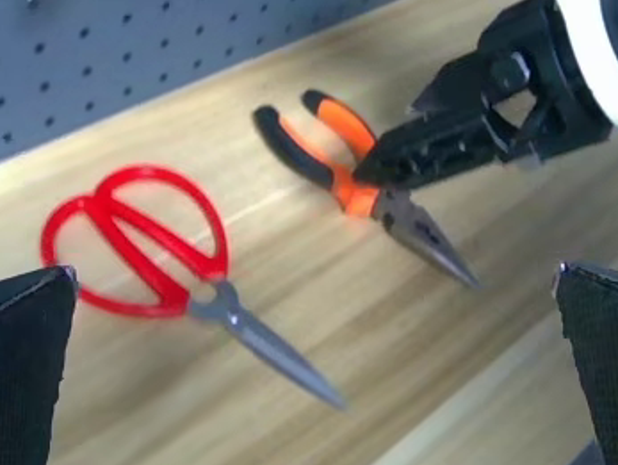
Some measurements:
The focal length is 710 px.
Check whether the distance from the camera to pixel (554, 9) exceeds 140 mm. Yep.
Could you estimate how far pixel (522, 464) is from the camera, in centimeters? Around 31.2 cm.
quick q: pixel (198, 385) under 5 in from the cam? Nope.
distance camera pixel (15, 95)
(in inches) Around 13.3 in.
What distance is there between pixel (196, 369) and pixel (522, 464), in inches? Around 5.8 in.
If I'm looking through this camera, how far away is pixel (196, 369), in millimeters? Around 308 mm.
